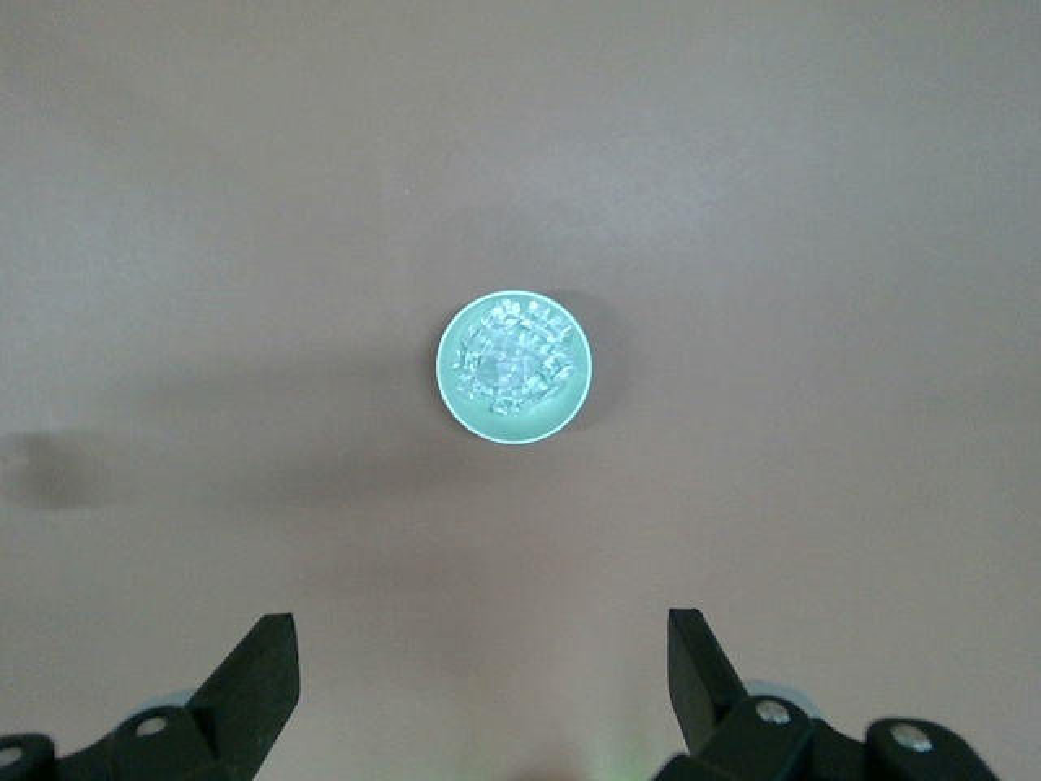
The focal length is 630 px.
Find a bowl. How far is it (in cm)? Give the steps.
Location: (446, 388)
Edge pixels: (441, 396), (586, 338)
Apparent span = √((586 − 441)² + (396 − 338)²) = 156 px
Actual span ≈ 13.8 cm
Distance = focal length × actual span ÷ apparent span = 630 × 13.8 ÷ 156 = 55.7 cm
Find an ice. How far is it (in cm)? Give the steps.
Location: (514, 355)
Edge pixels: (488, 407), (546, 306)
Apparent span = √((546 − 488)² + (407 − 306)²) = 116 px
Actual span ≈ 10.7 cm
Distance = focal length × actual span ÷ apparent span = 630 × 10.7 ÷ 116 = 58.1 cm
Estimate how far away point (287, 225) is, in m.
0.573
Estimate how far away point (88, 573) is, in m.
0.646
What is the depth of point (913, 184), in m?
0.554
